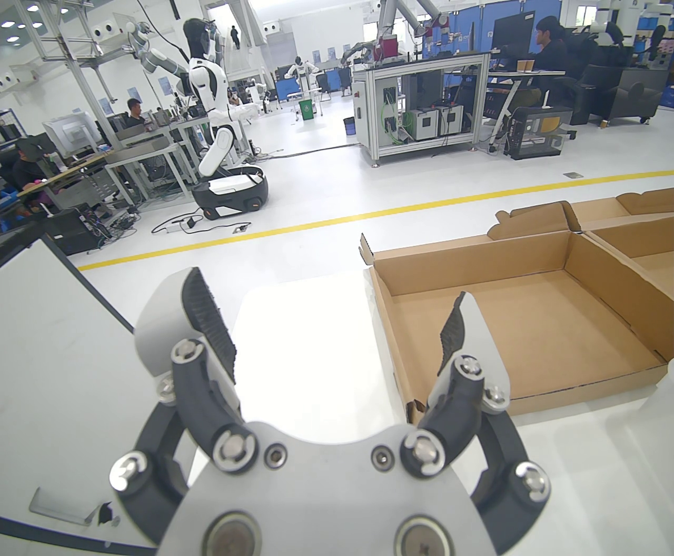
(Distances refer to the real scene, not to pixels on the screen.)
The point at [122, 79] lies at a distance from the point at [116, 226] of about 10.2 feet.
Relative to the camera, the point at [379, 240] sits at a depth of 5.8 feet.
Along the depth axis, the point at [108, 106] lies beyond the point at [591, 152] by 4.2 feet.
